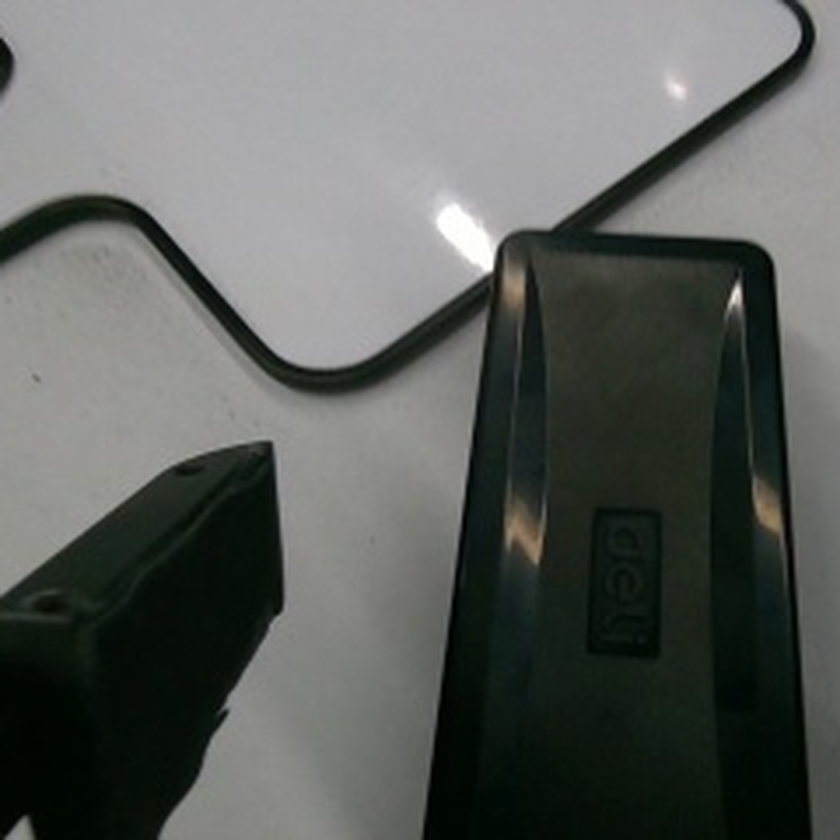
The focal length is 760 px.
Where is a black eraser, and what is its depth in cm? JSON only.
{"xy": [628, 561], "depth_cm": 10.7}
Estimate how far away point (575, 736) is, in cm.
9.7
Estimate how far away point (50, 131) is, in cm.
18.1
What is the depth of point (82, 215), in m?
0.169
